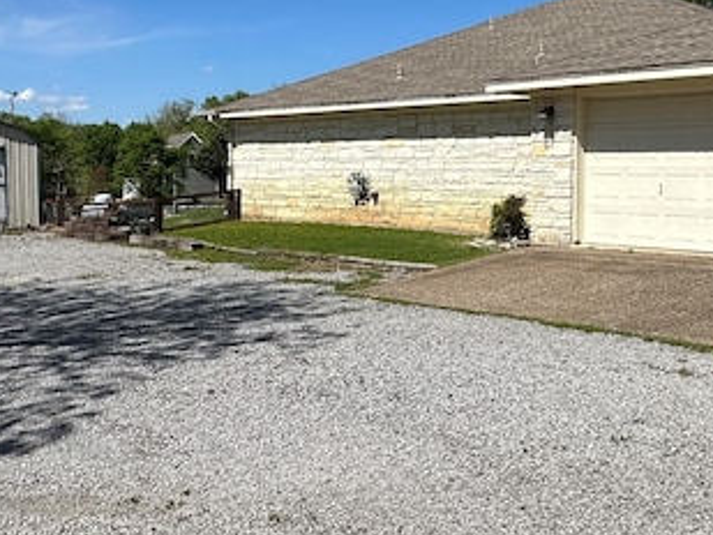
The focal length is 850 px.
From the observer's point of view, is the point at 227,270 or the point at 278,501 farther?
the point at 227,270

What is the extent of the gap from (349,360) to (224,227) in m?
13.2

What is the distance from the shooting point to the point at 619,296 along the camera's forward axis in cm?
921

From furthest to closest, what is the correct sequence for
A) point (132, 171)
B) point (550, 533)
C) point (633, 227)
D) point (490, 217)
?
point (132, 171) > point (490, 217) > point (633, 227) > point (550, 533)

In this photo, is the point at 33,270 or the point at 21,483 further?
the point at 33,270

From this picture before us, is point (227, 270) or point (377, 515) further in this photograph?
point (227, 270)

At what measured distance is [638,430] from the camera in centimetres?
496

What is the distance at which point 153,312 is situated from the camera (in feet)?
31.1

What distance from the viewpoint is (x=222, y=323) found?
8677mm

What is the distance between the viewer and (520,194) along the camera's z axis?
15.1 meters

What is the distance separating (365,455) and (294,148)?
15791 millimetres

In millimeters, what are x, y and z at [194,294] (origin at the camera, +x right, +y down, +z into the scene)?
(-1942, 302, 10704)

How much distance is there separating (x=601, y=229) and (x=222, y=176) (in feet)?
98.8

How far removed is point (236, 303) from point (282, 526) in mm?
6102

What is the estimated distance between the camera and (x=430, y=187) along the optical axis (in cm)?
1693

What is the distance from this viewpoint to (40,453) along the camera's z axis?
5.06 m

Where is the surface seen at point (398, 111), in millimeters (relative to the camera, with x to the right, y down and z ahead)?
(869, -3215, 17245)

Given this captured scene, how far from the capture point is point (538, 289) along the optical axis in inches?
390

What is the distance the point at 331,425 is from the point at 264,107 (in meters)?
15.8

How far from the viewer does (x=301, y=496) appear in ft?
13.9

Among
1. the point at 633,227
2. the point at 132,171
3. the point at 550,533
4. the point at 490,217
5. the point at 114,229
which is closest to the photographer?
the point at 550,533

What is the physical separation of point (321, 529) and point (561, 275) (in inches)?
289

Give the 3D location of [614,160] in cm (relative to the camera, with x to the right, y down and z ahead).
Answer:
(397, -164, 1255)
